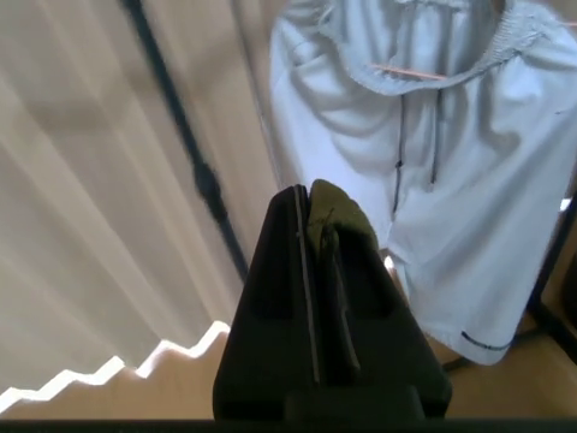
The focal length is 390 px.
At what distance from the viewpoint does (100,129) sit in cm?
76.8

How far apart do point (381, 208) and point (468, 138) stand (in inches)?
8.06

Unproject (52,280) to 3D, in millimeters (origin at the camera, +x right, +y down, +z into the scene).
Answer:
(-618, 169, 997)

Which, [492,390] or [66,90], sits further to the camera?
[492,390]

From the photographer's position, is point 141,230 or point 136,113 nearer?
point 136,113

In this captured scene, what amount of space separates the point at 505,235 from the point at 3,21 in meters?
0.85

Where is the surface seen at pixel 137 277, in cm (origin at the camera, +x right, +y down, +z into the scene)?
(-42.1, 17.0, 107.4)

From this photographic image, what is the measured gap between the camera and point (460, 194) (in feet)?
1.86

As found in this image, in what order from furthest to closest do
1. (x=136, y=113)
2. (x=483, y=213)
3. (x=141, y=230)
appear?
(x=141, y=230), (x=136, y=113), (x=483, y=213)

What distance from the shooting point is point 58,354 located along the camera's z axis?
3.949ft

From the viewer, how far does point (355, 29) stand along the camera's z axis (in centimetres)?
52.5

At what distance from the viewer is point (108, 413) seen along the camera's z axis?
1236 mm

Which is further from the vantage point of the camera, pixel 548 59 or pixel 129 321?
pixel 129 321

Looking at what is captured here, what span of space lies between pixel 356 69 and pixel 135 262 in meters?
0.78

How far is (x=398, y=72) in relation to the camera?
1.667 ft

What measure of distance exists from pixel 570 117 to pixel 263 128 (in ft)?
1.86

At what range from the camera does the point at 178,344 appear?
53.03 inches

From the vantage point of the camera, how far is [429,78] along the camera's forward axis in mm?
485

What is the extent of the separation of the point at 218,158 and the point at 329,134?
0.30 metres

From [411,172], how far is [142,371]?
115.2cm

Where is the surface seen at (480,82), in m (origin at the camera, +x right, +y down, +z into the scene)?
(0.222, -0.156, 0.459)

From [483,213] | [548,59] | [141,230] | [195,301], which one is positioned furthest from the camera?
[195,301]

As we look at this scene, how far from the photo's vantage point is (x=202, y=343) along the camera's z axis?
1.33m
